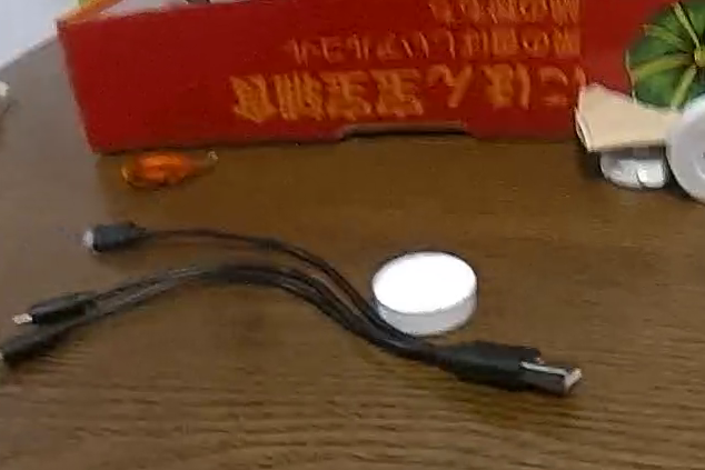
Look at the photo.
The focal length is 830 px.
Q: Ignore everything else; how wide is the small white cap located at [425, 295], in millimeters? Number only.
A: 31
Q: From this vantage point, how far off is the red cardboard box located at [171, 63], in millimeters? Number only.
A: 341
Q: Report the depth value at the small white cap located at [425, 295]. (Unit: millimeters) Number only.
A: 242
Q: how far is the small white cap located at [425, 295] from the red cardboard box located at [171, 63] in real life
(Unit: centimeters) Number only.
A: 19
